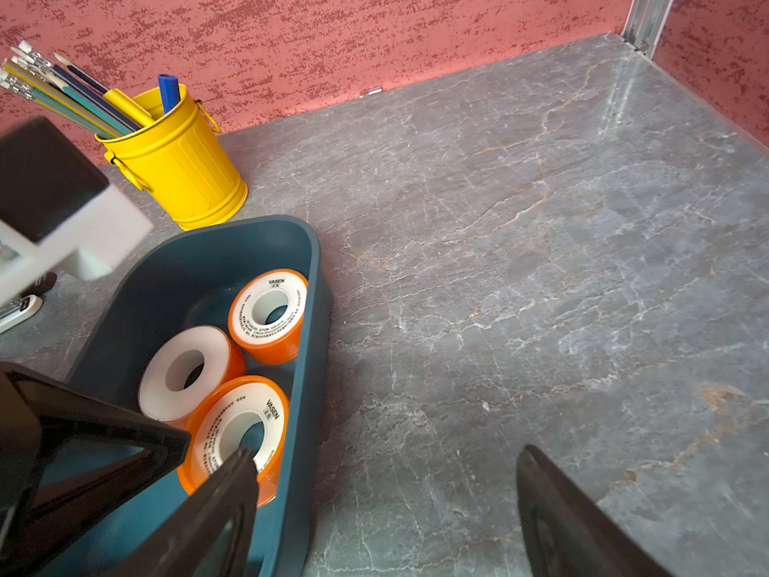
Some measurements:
**Would rotating the camera to the right push the yellow pen bucket at column 171, row 157 further from the centre of view?**
yes

**From the wrist camera's view, which side of the orange sealing tape roll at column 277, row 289 faces away from the gripper: left or right?**
left

**Sliding the yellow pen bucket at column 171, row 157 straight sideways out of the frame, which way is the longer trip, left or right?**
right

**A gripper heading camera-right to come level with the orange sealing tape roll halts here. Which error is this, overshot or stopped short?**
overshot

